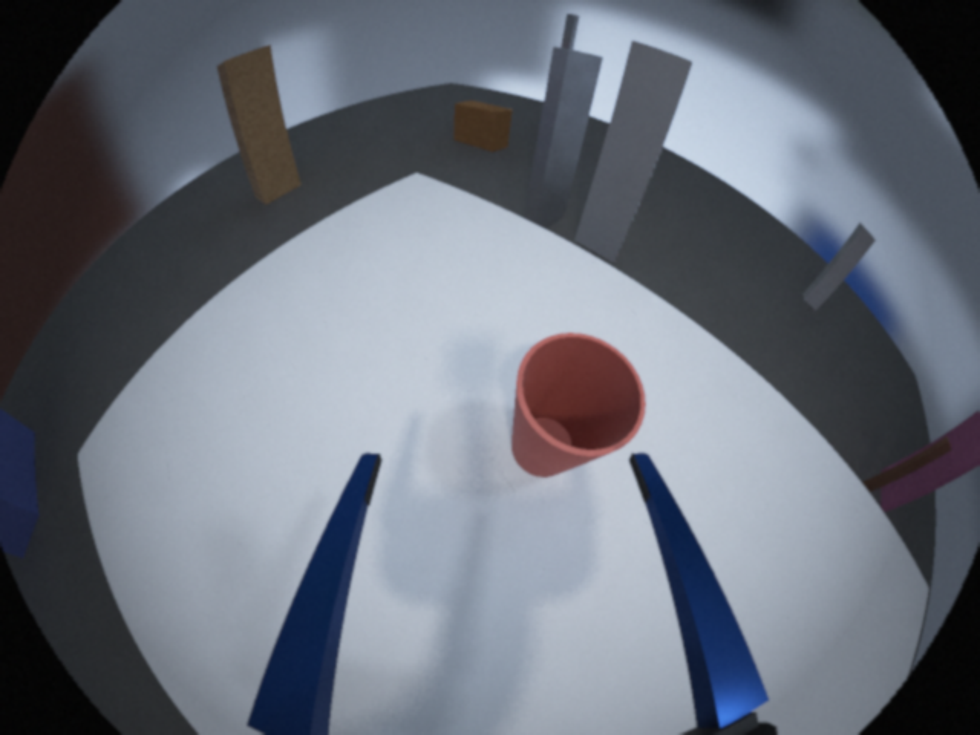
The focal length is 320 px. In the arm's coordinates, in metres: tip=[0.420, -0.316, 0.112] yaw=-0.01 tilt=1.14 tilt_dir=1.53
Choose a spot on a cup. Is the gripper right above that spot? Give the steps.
Cup: at (573, 403)
Spot straight below the gripper: (488, 498)
Offset right in the picture ~ 0.057 m
Offset up in the picture ~ 0.062 m
Picture right, in the arm's axes = (cos(yaw), sin(yaw)) = (cos(-0.01), sin(-0.01)) = (1.000, -0.010)
Picture up, in the arm's axes = (-sin(yaw), cos(yaw)) = (0.010, 1.000)
Move = offset right * picture right + offset up * picture up = 0.057 * (1.000, -0.010) + 0.062 * (0.010, 1.000) = (0.058, 0.061) m
New position = tip + move = (0.420, -0.316) + (0.058, 0.061) = (0.478, -0.255) m
Distance to move = sqrt(0.058**2 + 0.061**2) = 0.084 m
Lined up (within 0.02 m)? 0.084 >= 0.02, so no
